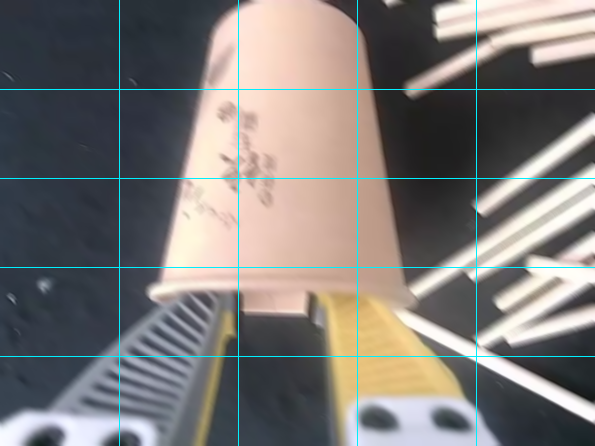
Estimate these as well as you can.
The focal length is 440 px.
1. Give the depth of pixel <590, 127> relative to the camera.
approximately 5.9 in
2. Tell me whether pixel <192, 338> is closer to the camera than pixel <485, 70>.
yes
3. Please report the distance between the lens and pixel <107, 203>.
approximately 9.2 in
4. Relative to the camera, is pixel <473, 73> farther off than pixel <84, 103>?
no
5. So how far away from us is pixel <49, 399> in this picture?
approximately 10.1 in
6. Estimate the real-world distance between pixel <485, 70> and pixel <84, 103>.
approximately 7.7 in
